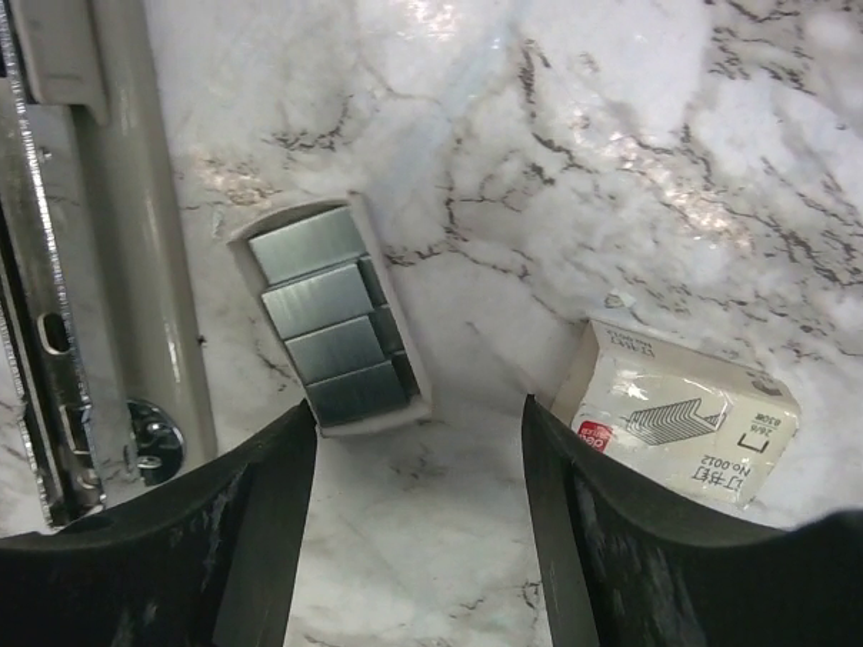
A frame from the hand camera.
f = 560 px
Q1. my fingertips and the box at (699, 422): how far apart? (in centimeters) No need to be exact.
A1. 7

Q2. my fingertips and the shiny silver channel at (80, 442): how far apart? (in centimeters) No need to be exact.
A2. 8

